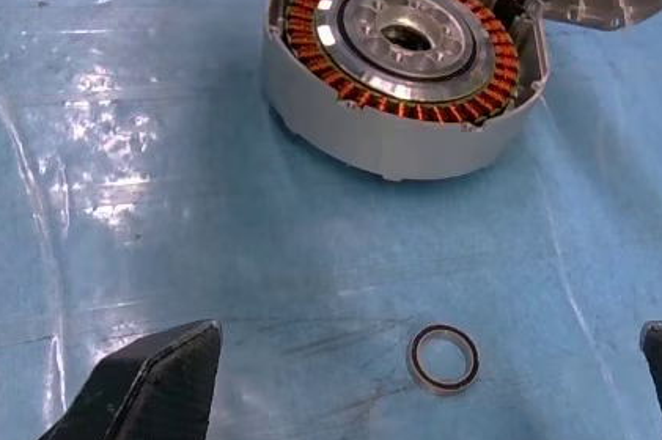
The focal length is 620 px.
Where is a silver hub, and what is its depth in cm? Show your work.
Pixel: (395, 32)
Edge pixels: (319, 2), (491, 76)
Apparent size = sqrt((491 - 319)^2 + (76 - 2)^2) = 187 px
Physical size ≈ 5.9 cm
Distance = focal length * physical size / apparent size = 620 * 5.9 / 187 = 19.6 cm
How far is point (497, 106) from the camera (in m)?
0.194
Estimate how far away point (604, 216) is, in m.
0.216
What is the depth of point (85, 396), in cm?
7.5
